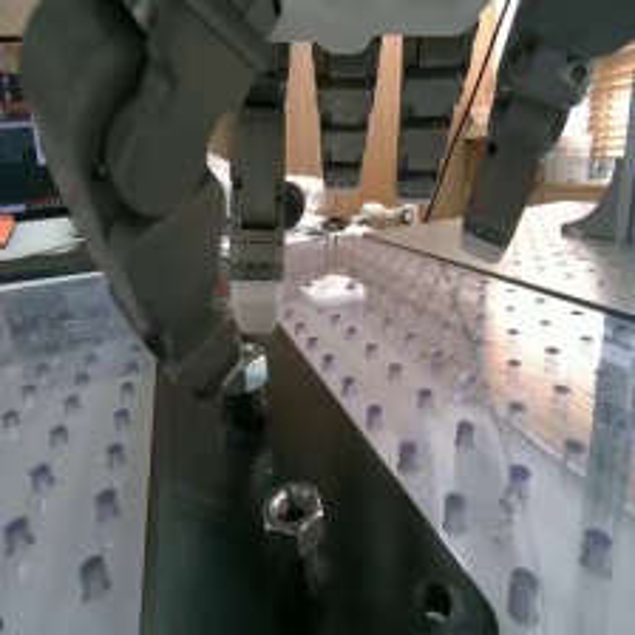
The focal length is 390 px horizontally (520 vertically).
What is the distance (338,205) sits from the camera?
2.835 metres

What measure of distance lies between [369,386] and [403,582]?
92 millimetres

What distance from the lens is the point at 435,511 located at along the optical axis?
11.1 centimetres

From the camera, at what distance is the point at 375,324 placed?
0.780 feet

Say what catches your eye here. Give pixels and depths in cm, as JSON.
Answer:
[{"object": "smaller nut", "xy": [296, 514], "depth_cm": 8.9}, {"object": "larger nut", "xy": [253, 369], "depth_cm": 14.2}]

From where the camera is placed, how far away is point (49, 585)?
10.0 cm

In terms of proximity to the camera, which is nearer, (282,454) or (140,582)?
(140,582)

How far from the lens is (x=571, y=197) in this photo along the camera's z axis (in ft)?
8.060

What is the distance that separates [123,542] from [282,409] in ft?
0.197

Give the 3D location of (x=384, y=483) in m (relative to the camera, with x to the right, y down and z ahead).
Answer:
(0.018, 0.036, 0.110)

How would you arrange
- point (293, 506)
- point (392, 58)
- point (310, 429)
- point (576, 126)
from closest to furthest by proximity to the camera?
point (293, 506), point (310, 429), point (576, 126), point (392, 58)

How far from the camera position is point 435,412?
0.153m

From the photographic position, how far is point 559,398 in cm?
15.4

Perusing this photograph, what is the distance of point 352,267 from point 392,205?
2780 millimetres

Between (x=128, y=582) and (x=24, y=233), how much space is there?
1266 millimetres

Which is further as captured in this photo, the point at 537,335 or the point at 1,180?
the point at 1,180

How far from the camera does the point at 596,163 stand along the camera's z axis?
96.64 inches

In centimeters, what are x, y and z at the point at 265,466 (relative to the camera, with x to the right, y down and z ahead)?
(-1.7, 3.5, 11.9)
